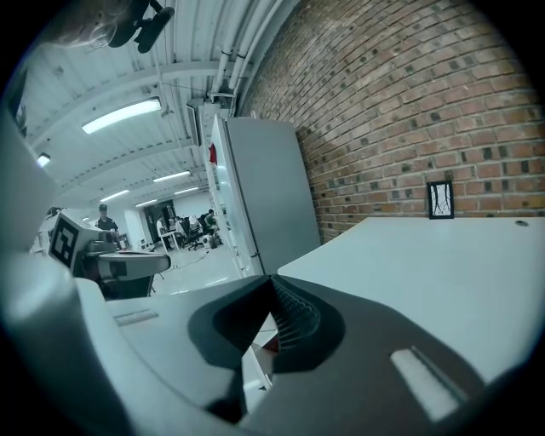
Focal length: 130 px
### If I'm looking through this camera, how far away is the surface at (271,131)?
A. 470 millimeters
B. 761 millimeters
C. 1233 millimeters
B. 761 millimeters

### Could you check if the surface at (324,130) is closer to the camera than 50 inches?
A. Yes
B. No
A. Yes

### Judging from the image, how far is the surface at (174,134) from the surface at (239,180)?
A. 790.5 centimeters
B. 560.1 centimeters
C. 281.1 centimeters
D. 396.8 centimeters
C. 281.1 centimeters

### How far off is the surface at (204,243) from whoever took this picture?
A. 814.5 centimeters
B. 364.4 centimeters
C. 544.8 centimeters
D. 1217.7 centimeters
B. 364.4 centimeters

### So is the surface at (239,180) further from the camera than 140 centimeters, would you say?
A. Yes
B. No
B. No

